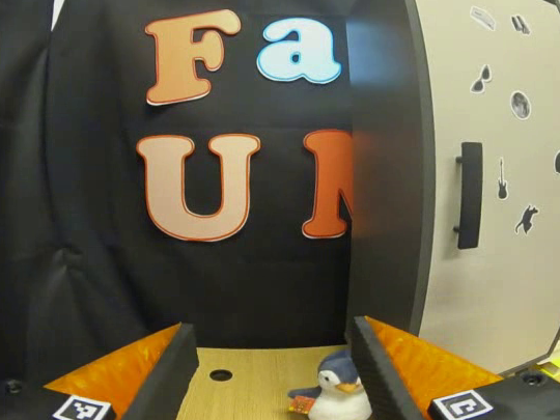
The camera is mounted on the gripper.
Input: how far away is the surface at x=93, y=196 from the surface at x=283, y=63
Output: ~67.7 centimeters
Input: The surface at x=450, y=389 is how far from the surface at x=496, y=251?
Output: ~42.1 centimeters
Input: Please report the distance between the lens and the surface at x=283, y=63.
Output: ~84.6 centimeters
Input: what depth is the surface at x=496, y=251 at
Output: ~41.6 centimeters
Input: Tell me if the surface at x=93, y=196 is beyond 30 centimeters from the camera.
Output: yes
Input: I want to know how far the surface at x=506, y=164 is from the camera.
Output: ~39.5 centimeters
